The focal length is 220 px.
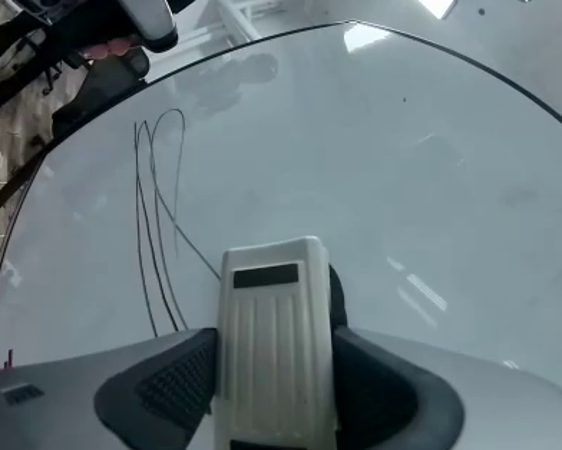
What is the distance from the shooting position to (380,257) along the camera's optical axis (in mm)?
126

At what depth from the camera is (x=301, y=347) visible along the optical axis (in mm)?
81

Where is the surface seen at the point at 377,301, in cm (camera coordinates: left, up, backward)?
(-5.4, -4.3, -11.3)

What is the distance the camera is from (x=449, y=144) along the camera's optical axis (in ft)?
0.548

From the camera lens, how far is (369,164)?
0.167m

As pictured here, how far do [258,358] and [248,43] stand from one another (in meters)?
0.598

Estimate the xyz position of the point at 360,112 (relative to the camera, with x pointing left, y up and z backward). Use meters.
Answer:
(-0.084, 0.117, -0.207)

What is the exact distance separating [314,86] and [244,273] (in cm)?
25.7

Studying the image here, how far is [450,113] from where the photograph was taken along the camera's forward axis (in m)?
0.191

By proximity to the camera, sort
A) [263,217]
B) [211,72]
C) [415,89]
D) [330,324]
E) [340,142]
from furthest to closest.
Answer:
[211,72]
[415,89]
[340,142]
[263,217]
[330,324]

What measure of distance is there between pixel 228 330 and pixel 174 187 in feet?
0.494

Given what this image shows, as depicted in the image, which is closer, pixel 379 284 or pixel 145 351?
pixel 145 351

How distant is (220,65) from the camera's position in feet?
1.201

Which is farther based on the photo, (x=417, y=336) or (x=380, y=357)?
(x=417, y=336)

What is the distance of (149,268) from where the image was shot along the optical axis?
5.81 inches

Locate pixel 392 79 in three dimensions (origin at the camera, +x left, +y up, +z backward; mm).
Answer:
(-149, 193, -242)

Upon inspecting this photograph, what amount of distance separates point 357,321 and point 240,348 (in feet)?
0.209

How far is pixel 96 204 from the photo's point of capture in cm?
20.2

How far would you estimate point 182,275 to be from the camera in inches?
5.53

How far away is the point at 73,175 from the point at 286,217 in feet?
1.143

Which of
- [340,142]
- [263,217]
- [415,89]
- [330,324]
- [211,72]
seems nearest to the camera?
[330,324]

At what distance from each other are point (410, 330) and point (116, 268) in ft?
0.704

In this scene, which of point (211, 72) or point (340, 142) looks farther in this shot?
point (211, 72)
